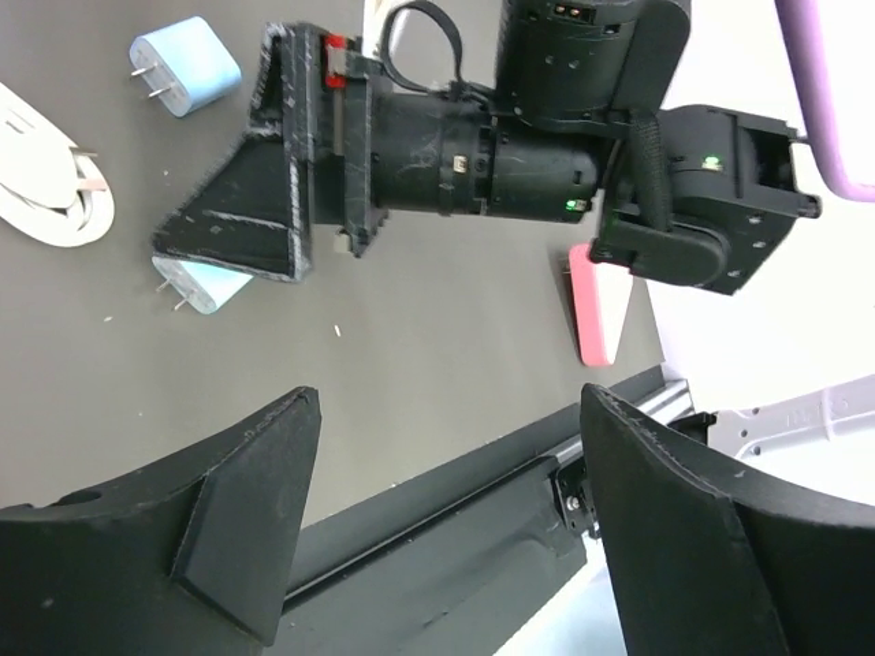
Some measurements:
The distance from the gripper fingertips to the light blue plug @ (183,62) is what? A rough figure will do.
Close to 11 inches.
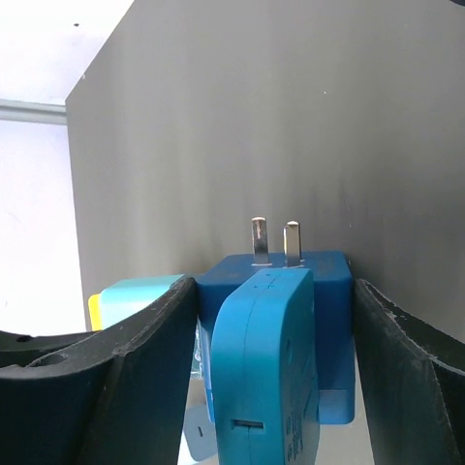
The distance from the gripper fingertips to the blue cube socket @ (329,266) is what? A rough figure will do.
Close to 1 inch.
